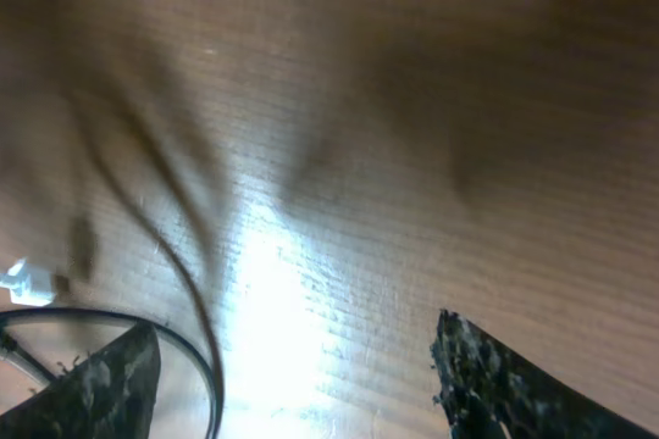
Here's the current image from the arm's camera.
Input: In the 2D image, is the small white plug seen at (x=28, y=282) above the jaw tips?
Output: Yes.
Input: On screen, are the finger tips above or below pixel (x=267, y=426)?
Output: Above.
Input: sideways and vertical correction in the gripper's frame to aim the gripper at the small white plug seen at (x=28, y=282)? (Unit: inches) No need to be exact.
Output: Left 5 in, down 1 in.
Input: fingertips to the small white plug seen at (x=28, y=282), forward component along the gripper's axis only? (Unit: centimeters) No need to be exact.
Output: 7 cm.
